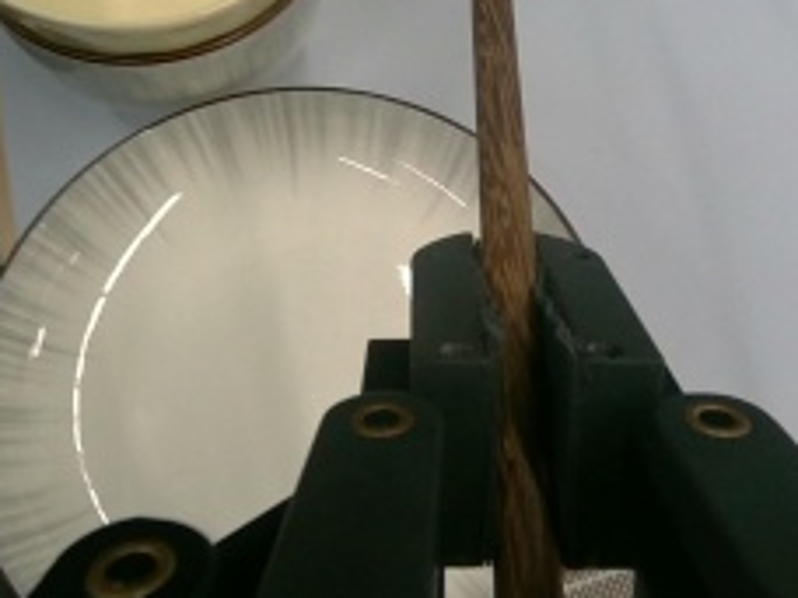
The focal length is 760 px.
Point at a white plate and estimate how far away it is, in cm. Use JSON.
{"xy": [204, 281], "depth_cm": 25.0}
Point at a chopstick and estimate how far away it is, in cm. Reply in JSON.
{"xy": [530, 564], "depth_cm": 8.0}
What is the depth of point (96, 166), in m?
0.234
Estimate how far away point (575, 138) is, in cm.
29.5
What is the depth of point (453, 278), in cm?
9.8
